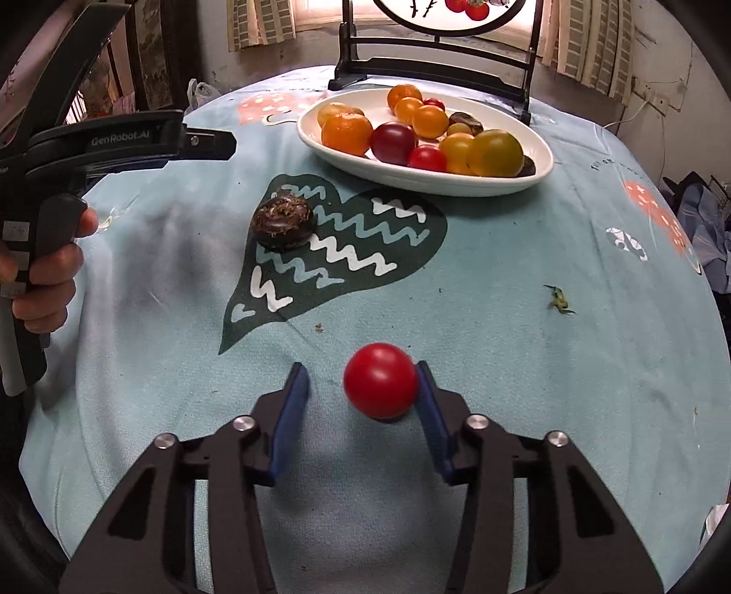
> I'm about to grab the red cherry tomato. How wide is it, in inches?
1.2 in
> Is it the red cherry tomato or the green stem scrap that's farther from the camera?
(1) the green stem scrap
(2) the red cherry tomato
(1)
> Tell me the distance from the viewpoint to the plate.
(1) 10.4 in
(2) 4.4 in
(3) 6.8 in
(3)
